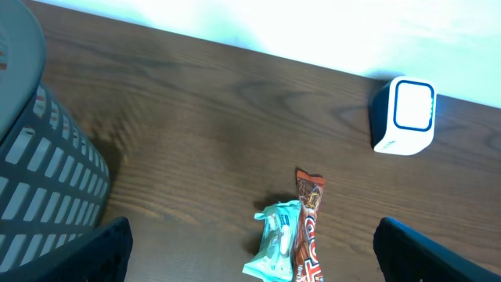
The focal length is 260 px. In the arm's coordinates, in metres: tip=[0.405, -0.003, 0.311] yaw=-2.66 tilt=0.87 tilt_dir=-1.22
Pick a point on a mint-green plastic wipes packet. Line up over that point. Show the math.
Mint-green plastic wipes packet: at (270, 265)
Where the gripper would land: (218, 244)
Error right in the image ≈ 0.071 m
Error up in the image ≈ -0.027 m
Image right, in the arm's axes = (cos(yaw), sin(yaw)) = (cos(-2.66), sin(-2.66)) = (-0.886, -0.463)
Image up, in the arm's axes = (-sin(yaw), cos(yaw)) = (0.463, -0.886)
Move = error right × image right + error up × image up = 0.071 × (-0.886, -0.463) + (-0.027) × (0.463, -0.886) = (-0.075, -0.009) m
New position = tip + move = (0.405, -0.003) + (-0.075, -0.009) = (0.330, -0.012) m
Length of the move = √((-0.075)² + (-0.009)²) = 0.076 m
Already lined up (within 0.02 m)? 0.076 ≥ 0.02, so no
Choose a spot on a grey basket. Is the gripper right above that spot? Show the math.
Grey basket: at (55, 173)
Where the gripper would land: (218, 244)
Error right in the image ≈ -0.157 m
Error up in the image ≈ 0.054 m
Image right, in the arm's axes = (cos(yaw), sin(yaw)) = (cos(-2.66), sin(-2.66)) = (-0.886, -0.463)
Image up, in the arm's axes = (-sin(yaw), cos(yaw)) = (0.463, -0.886)
Move = error right × image right + error up × image up = -0.157 × (-0.886, -0.463) + 0.054 × (0.463, -0.886) = (0.164, 0.025) m
New position = tip + move = (0.405, -0.003) + (0.164, 0.025) = (0.569, 0.022) m
Length of the move = √(0.164² + 0.025²) = 0.166 m
Lined up (within 0.02 m)? 0.166 ≥ 0.02, so no
